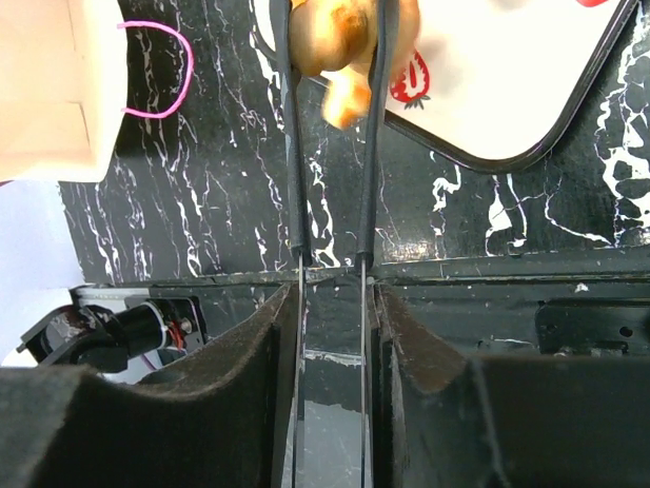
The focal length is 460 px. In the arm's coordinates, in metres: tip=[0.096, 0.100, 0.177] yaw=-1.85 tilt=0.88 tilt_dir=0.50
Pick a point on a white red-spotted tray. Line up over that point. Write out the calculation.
White red-spotted tray: pixel (514, 43)
Going straight down, the gripper lands at: (522, 206)
Error right in the picture: about -0.014 m
Error up in the picture: about 0.091 m
Picture right, in the arm's axes = (cos(yaw), sin(yaw)) = (cos(-1.85), sin(-1.85)) = (-0.276, -0.961)
Picture up, in the arm's axes = (-sin(yaw), cos(yaw)) = (0.961, -0.276)
Move = error right * picture right + error up * picture up = -0.014 * (-0.276, -0.961) + 0.091 * (0.961, -0.276) = (0.091, -0.012) m
New position = tip + move = (0.096, 0.100) + (0.091, -0.012) = (0.187, 0.088) m
Distance to move = sqrt(0.091^2 + (-0.012)^2) = 0.092 m
Lined up already (within 0.02 m)? 0.092 >= 0.02, so no
